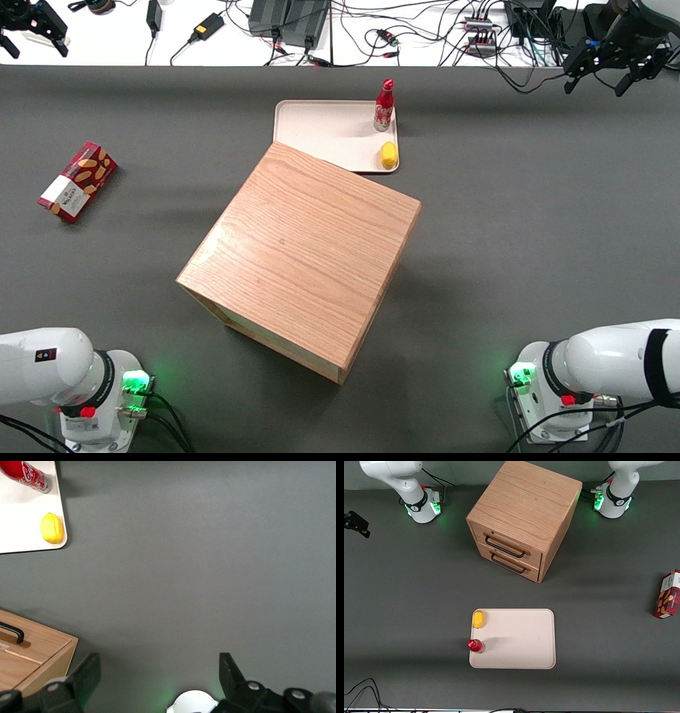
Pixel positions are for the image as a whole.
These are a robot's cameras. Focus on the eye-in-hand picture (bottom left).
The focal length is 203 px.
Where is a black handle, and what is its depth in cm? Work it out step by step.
Position in the image: (13, 629)
Edges: (5, 623), (23, 640)
Span in pixels = sqrt((23 - 5)**2 + (640 - 623)**2) = 25 px
True span ~ 6.5 cm
Depth = focal length * true span / span in pixels = 203 * 6.5 / 25 = 52.8 cm
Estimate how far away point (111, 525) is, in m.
0.585
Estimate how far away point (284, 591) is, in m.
0.631
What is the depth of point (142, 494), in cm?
57.4
